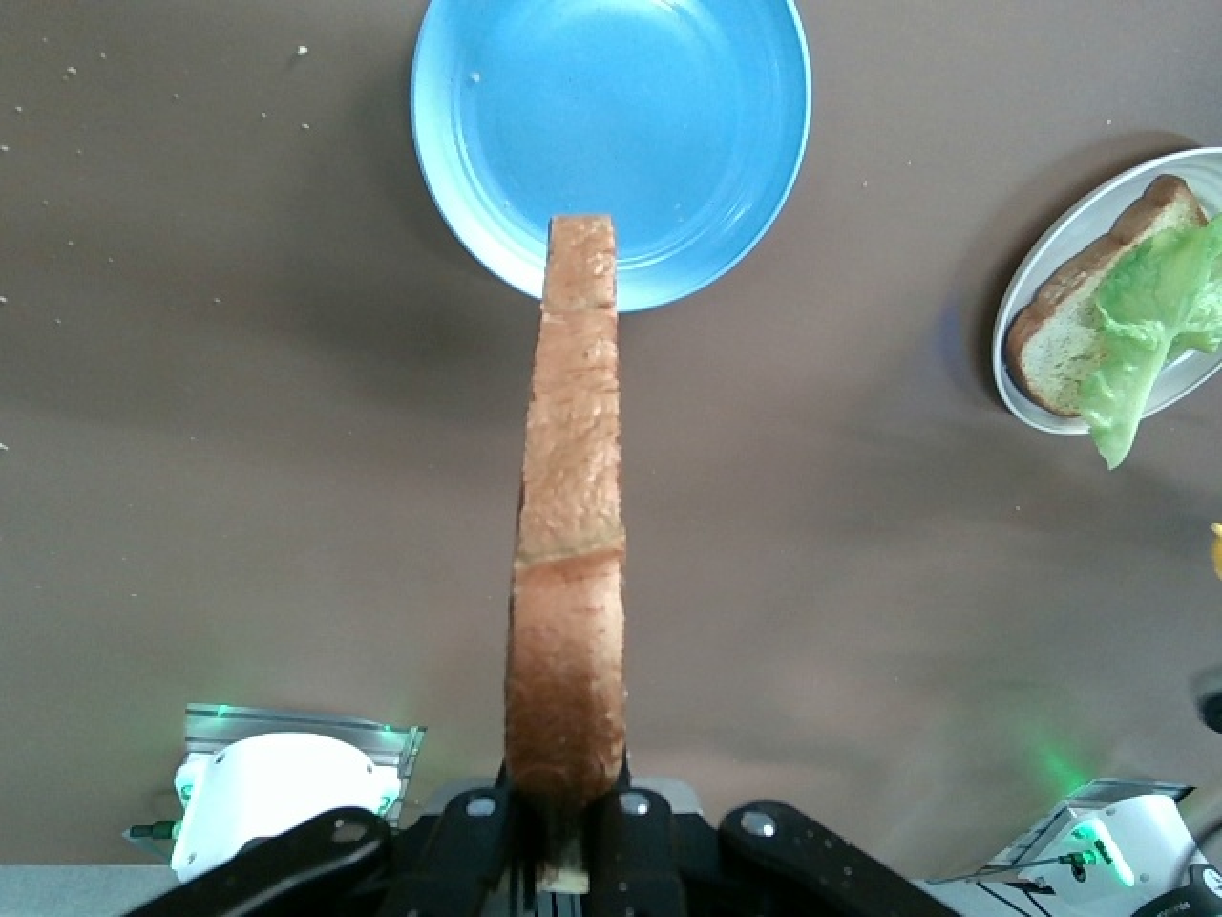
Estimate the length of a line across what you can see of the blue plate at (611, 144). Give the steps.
Actual span ≈ 19.6 cm
Edge pixels: (417, 156), (802, 156)
Apparent span = 802 - 417 = 385 px
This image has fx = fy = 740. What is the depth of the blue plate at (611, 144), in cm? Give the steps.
Distance from the camera = focal length × actual span / apparent span = 740 × 19.6 / 385 = 37.7 cm
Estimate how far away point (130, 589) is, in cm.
51.9
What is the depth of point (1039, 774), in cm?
90.0
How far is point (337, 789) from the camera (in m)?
0.62
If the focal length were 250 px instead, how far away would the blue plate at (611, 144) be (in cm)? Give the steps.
Distance from the camera = focal length × actual span / apparent span = 250 × 19.6 / 385 = 12.7 cm
